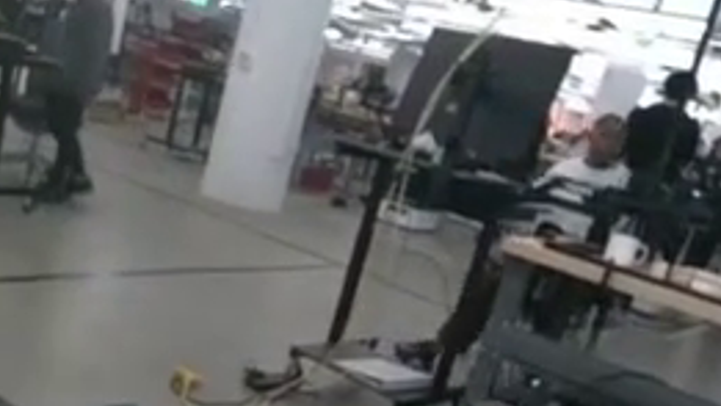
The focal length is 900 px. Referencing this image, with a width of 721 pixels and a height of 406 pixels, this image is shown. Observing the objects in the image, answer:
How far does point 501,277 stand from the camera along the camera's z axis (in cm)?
326.3

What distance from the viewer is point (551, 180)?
333.3 cm

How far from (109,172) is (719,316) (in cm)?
434.8

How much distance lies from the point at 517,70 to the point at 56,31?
2.975m

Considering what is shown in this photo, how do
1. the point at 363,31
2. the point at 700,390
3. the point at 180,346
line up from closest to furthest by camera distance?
the point at 700,390 < the point at 180,346 < the point at 363,31

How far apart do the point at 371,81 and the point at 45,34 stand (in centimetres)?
202.1

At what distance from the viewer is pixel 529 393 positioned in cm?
298.6

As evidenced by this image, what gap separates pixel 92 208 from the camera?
5446 millimetres

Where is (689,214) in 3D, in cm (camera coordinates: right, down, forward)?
(105.1, 4.5, 313.0)

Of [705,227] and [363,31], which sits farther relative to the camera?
[363,31]

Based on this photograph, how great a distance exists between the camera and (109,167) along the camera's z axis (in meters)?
6.076

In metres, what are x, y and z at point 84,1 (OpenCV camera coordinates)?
(-1.646, -1.204, 5.281)

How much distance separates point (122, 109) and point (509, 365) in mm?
3774

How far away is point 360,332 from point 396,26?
2.247m

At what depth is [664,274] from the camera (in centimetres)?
300.8

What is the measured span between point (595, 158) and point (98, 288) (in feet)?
7.216

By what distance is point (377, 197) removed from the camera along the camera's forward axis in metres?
3.590

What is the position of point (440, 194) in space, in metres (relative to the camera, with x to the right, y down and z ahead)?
(0.282, -0.025, 3.409)

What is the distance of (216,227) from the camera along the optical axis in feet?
19.030

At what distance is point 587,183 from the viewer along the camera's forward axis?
328.6cm

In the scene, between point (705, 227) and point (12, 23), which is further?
point (12, 23)

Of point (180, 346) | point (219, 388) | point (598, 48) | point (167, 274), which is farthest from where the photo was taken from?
point (598, 48)
